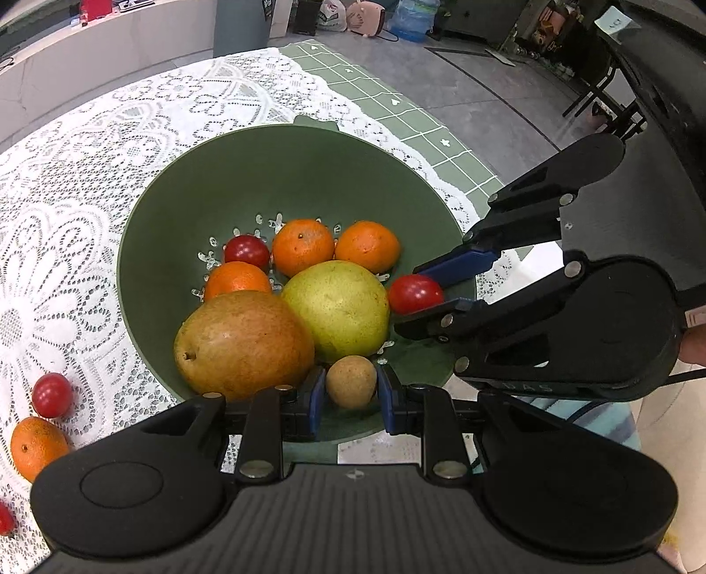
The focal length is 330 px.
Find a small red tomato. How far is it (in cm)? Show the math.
Pixel: (410, 293)
Edges: (388, 300), (439, 285)
Apparent size = √((439 - 388)² + (300 - 285)²) = 53 px
True size ≈ 3.0 cm
Depth = focal length × true size / apparent size = 330 × 3.0 / 53 = 18.7 cm
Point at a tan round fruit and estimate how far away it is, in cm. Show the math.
Pixel: (351, 377)
Edges: (351, 356), (351, 408)
Apparent size = 408 - 356 = 52 px
True size ≈ 2.4 cm
Depth = focal length × true size / apparent size = 330 × 2.4 / 52 = 15.2 cm
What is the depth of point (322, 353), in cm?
18.5
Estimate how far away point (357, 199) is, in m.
0.24
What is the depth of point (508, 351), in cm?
10.9
